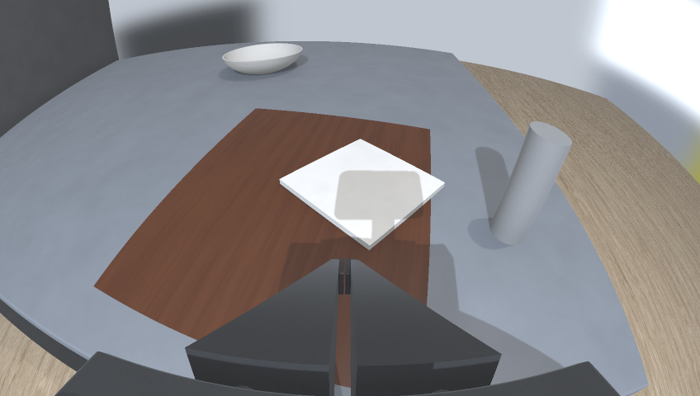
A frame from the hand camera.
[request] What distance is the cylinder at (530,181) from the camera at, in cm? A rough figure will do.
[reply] Looks like 18 cm.
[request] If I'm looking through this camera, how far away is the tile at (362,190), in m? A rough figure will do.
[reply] I'd estimate 0.25 m.
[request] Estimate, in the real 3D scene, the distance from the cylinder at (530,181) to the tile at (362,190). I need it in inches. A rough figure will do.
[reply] Close to 5 in.
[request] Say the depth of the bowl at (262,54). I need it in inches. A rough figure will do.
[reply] Roughly 22 in.
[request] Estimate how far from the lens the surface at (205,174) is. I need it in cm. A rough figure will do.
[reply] 26 cm, roughly.
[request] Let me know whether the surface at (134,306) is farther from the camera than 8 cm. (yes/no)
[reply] Yes
